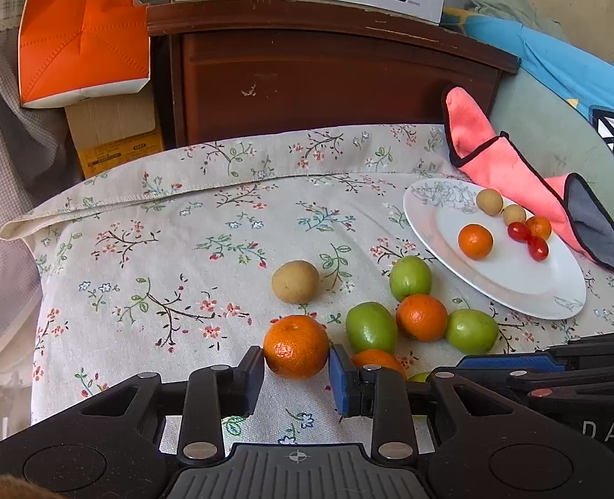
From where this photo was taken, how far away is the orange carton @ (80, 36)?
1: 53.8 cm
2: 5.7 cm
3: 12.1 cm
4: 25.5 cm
4: 25.5 cm
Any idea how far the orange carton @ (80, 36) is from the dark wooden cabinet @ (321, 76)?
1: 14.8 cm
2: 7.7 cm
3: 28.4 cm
3: 28.4 cm
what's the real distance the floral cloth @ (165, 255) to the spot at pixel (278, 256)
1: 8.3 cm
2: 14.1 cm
1: 8.3 cm
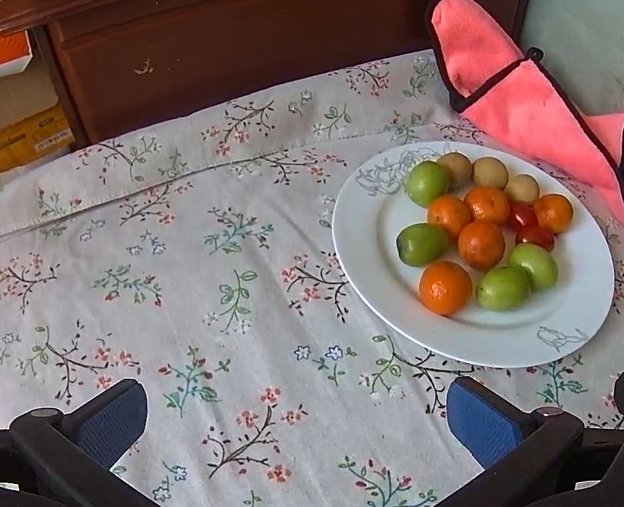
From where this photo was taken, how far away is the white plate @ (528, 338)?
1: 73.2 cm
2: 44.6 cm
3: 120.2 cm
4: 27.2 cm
4: 27.2 cm
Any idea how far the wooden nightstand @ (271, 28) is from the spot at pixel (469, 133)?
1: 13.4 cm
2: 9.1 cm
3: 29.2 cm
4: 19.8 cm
4: 19.8 cm
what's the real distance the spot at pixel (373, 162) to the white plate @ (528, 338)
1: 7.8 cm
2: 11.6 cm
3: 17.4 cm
3: 17.4 cm
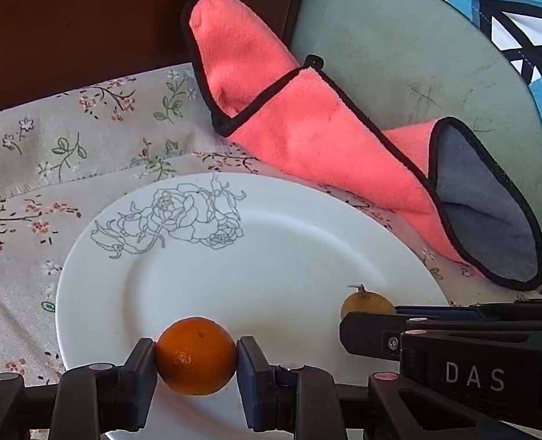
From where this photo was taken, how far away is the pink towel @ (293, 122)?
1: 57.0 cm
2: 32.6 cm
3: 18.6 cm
2: 32.6 cm
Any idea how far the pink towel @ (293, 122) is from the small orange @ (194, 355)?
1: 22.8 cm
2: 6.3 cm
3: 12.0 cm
1: 22.8 cm
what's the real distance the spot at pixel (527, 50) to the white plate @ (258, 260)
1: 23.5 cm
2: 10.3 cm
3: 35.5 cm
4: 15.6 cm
1: 23.5 cm
